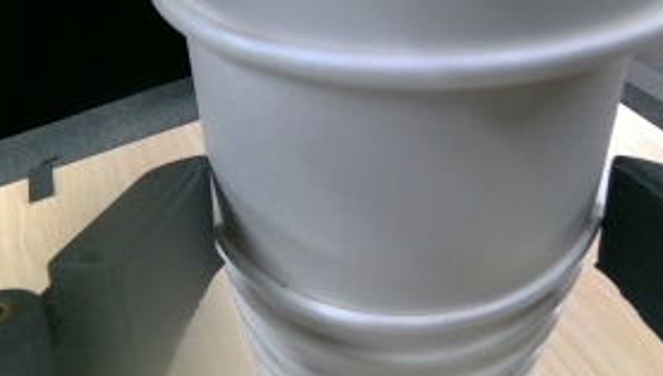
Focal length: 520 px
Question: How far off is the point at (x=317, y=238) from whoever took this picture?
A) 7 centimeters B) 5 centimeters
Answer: A

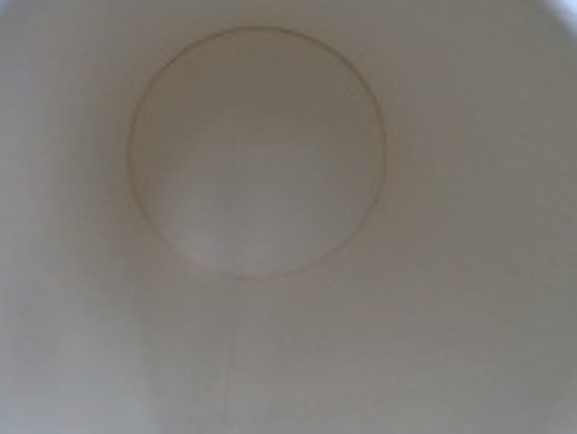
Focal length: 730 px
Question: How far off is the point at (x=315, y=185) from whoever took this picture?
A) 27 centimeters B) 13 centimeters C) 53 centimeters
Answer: B

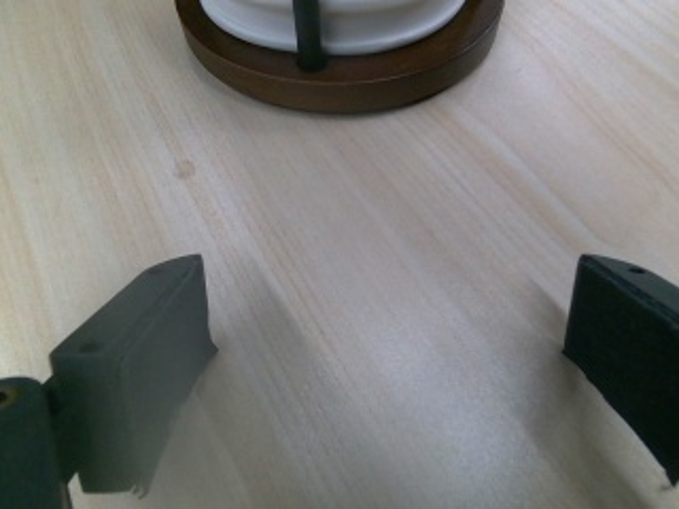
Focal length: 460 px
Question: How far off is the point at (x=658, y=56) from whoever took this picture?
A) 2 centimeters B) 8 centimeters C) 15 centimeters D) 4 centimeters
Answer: C

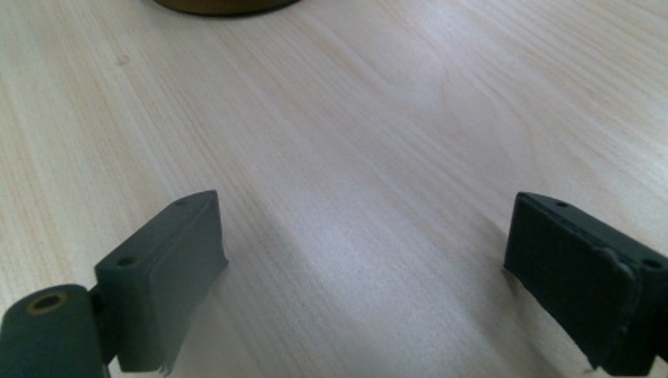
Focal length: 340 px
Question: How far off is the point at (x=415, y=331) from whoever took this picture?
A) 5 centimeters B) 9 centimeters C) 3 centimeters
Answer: B

